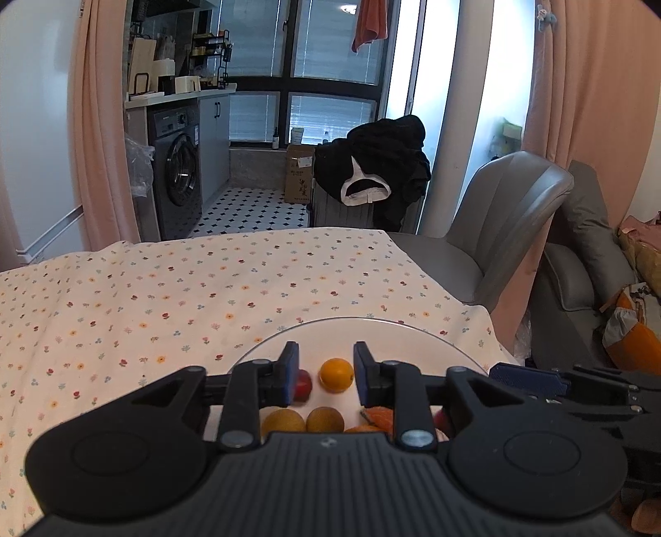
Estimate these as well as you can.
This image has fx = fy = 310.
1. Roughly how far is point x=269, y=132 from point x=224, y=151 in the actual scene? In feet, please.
about 1.4 feet
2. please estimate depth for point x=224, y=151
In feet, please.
about 7.6 feet
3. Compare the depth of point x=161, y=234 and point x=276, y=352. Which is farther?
point x=161, y=234
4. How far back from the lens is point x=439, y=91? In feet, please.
about 3.6 feet
